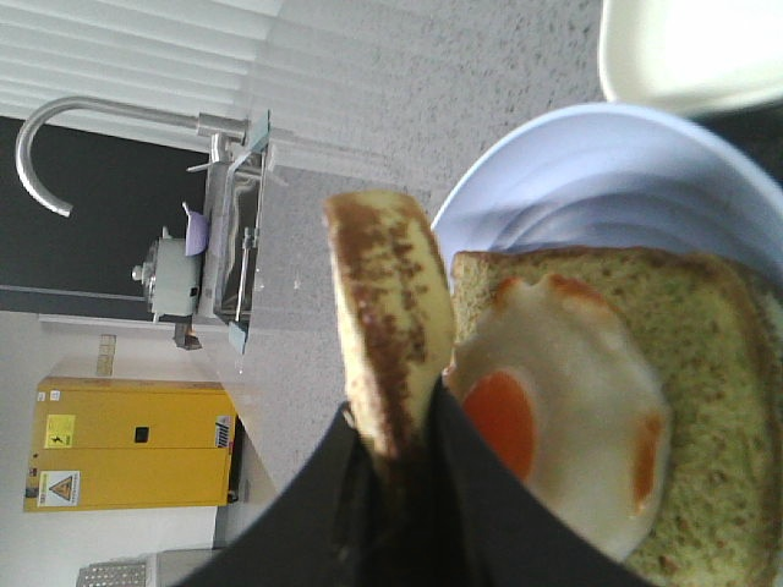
On a mirror-reversed display of this view, which side of the bread at (x=697, y=311) would the fried egg at (x=553, y=379) show up on, left or right?
Right
To close the sideways distance to the fried egg at (x=553, y=379), should the arm shift left or right as seen by the wrist camera?
Right
